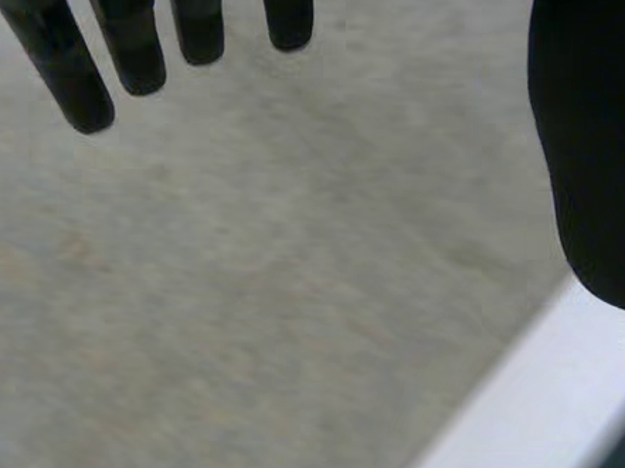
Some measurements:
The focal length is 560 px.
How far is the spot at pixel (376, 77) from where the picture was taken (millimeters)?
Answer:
Its depth is about 614 millimeters.
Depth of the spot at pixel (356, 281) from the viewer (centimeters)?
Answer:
Roughly 59.3 centimeters.
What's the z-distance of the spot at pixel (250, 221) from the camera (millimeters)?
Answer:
Maybe 580 millimeters.
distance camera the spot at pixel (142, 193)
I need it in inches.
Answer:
Around 22.2 inches.
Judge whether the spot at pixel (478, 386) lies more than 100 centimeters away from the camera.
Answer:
no
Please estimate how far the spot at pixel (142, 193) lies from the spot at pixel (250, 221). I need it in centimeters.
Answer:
~11.3 centimeters
